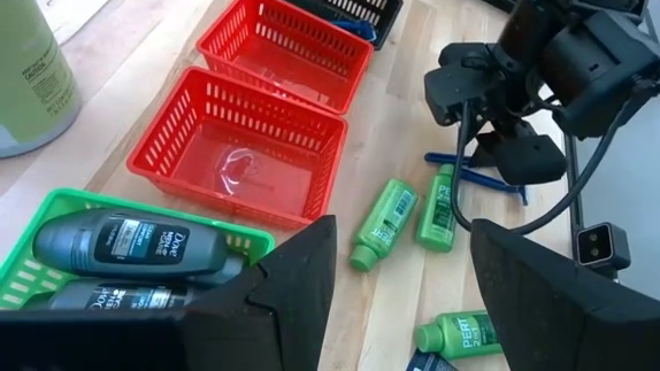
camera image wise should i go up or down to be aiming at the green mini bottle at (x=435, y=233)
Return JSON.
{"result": "down"}
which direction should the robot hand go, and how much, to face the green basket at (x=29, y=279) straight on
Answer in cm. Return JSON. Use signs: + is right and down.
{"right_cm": -22.9, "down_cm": 9.3}
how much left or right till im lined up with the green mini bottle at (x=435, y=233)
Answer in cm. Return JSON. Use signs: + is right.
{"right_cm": 5.2}
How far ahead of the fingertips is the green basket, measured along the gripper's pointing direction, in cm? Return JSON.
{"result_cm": 10.0}
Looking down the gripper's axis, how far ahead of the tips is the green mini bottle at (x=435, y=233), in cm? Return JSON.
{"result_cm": 22.6}
